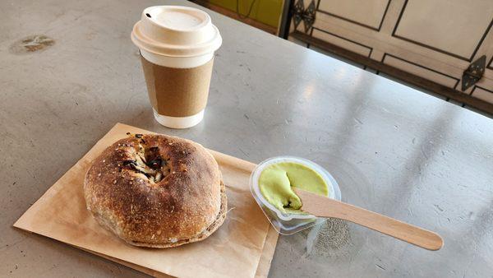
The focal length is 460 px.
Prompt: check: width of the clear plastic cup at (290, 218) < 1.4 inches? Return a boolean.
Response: False

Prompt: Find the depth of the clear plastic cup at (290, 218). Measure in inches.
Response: Approx. 15.6 inches

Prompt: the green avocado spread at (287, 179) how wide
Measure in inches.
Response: Approx. 2.4 inches

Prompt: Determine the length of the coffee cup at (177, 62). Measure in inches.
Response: Approx. 4.6 inches

